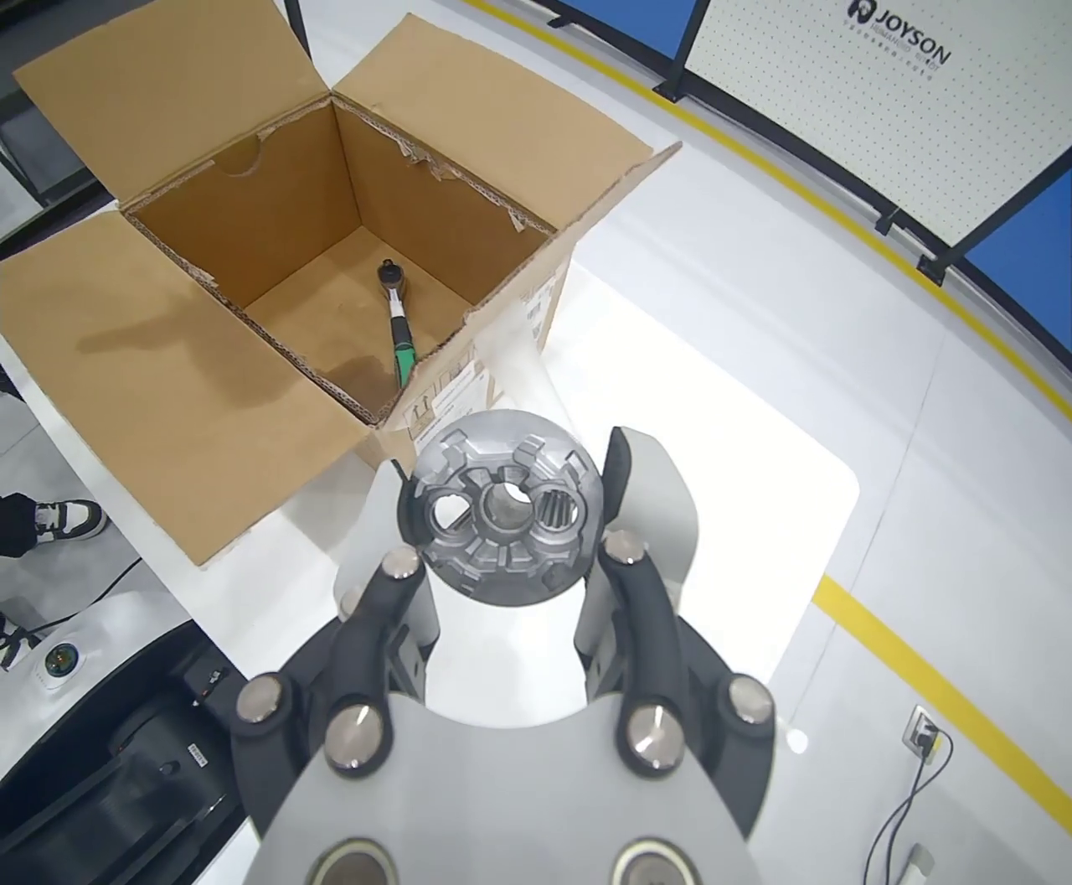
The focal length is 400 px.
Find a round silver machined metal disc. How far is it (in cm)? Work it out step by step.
Pixel: (500, 539)
Endpoints: (507, 410), (507, 605)
Span in the image = 605 − 410 = 195 px
Actual span ≈ 5.4 cm
Depth = focal length × actual span / span in the image = 400 × 5.4 / 195 = 11.1 cm
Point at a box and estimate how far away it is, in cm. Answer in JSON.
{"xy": [210, 330], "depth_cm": 26.8}
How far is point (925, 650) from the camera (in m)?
1.07
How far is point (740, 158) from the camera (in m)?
1.73
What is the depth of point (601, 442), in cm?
45.1
